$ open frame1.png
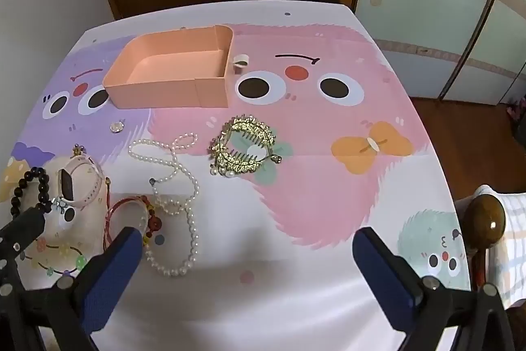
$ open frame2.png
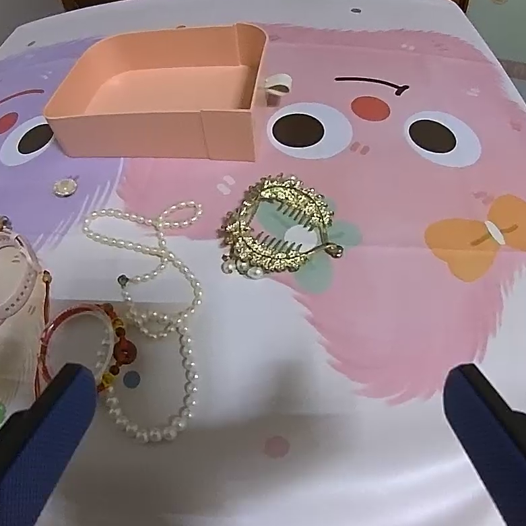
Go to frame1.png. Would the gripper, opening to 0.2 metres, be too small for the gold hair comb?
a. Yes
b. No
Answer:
b
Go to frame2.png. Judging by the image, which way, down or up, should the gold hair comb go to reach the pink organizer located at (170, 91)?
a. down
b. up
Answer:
b
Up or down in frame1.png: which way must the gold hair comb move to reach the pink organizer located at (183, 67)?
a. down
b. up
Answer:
b
